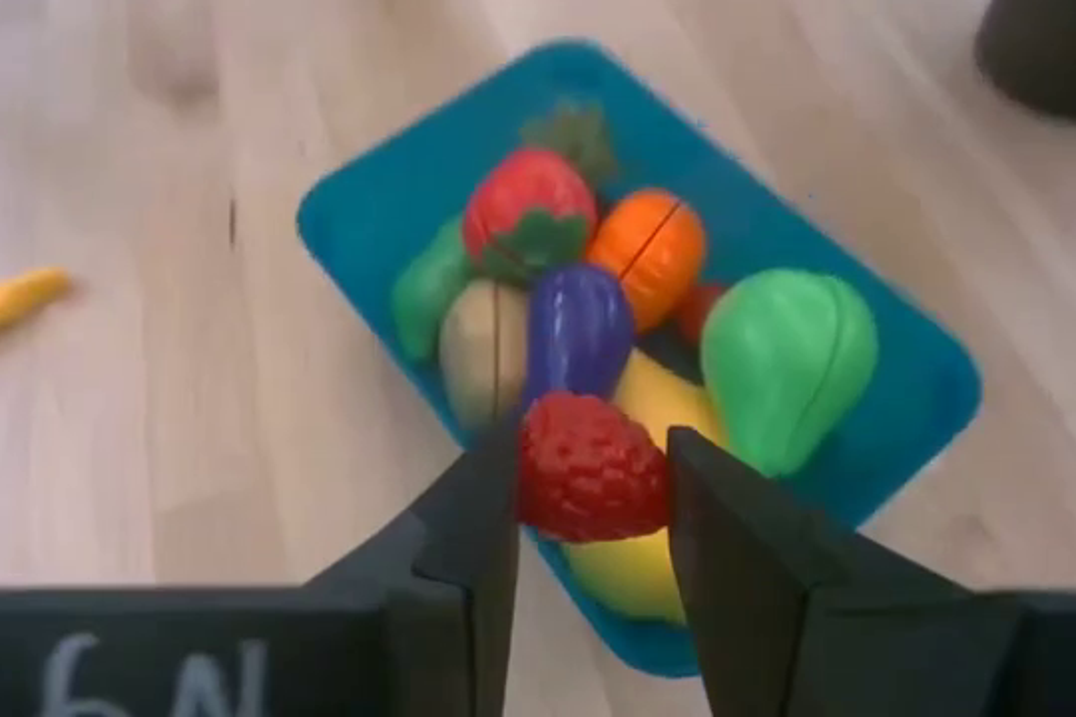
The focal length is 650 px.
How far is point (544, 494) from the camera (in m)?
0.100
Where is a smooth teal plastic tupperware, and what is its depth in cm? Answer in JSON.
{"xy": [375, 208], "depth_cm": 23.7}
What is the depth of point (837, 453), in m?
0.221
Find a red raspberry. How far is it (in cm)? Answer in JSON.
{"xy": [592, 465], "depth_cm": 10.0}
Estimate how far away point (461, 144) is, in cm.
24.3
